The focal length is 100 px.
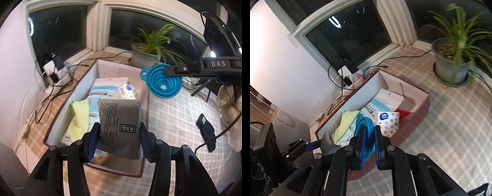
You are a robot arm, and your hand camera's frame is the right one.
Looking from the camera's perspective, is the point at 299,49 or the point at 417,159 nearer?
the point at 417,159

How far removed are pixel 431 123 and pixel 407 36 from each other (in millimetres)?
452

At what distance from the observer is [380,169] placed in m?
0.063

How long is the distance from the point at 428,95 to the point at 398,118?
8.7 centimetres

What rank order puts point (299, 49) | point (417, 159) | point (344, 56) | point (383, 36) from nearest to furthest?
point (417, 159), point (299, 49), point (344, 56), point (383, 36)

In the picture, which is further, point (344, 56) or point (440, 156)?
point (344, 56)

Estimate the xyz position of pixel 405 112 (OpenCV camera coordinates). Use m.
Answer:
(0.095, 0.040, 0.268)

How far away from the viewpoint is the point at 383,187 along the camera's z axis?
0.647ft

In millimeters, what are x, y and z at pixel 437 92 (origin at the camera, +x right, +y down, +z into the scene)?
(223, -22, 287)

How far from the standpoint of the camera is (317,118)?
473 millimetres

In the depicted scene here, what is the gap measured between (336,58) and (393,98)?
32.6 centimetres

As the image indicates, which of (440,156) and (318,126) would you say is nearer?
(440,156)

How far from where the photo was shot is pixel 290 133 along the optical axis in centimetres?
44.5

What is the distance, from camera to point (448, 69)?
0.745 feet

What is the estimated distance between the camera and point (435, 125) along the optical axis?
0.783 ft

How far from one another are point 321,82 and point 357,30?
299 millimetres

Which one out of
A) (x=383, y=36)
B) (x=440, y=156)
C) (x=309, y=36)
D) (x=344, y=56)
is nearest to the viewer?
(x=440, y=156)

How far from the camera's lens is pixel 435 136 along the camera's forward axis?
221 millimetres

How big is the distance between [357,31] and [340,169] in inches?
20.09

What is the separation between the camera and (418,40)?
0.450m

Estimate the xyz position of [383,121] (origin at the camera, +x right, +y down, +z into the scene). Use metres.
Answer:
(0.029, 0.054, 0.223)

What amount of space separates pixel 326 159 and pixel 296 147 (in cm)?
18.5

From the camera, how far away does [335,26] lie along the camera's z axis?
13.41 inches
